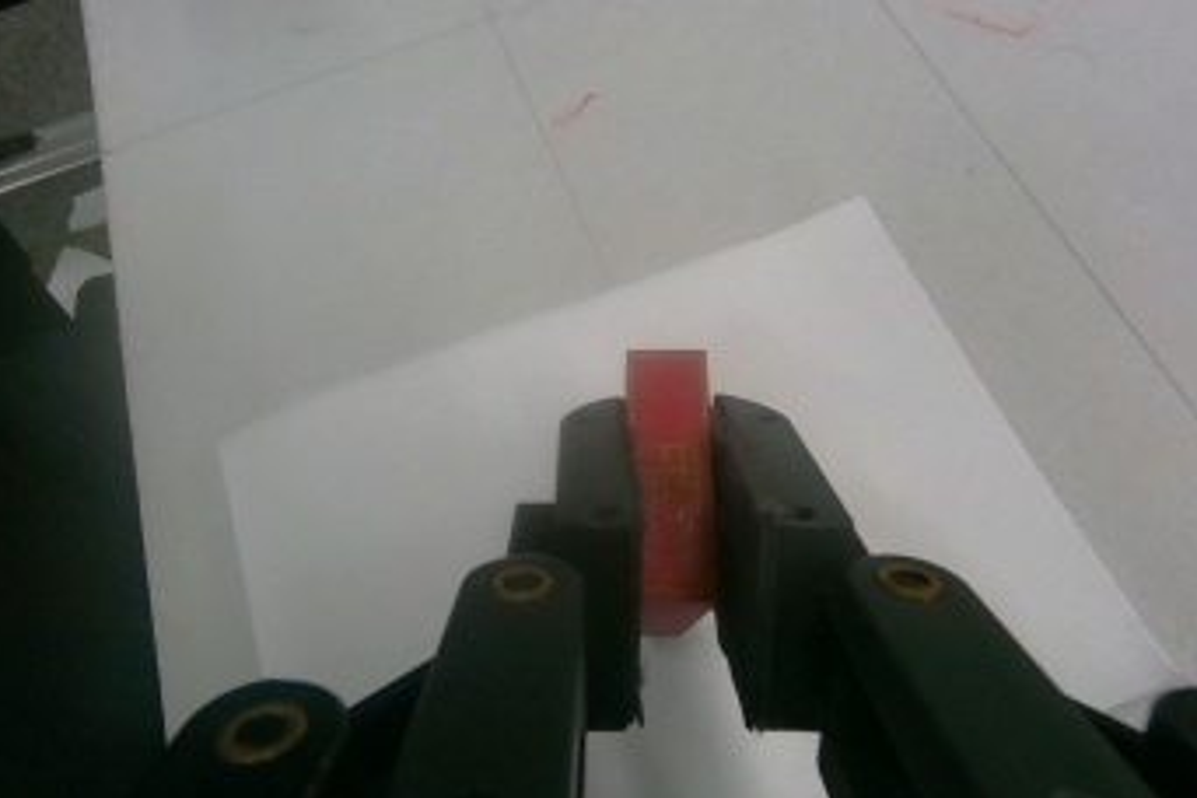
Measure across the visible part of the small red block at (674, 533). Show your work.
Actual span: about 3.9 cm
Endpoints: (665, 353), (680, 632)
Apparent span = sqrt((680 - 665)^2 + (632 - 353)^2) = 279 px
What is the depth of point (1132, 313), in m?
0.15
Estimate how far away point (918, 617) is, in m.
0.07
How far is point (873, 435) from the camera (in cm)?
14.5
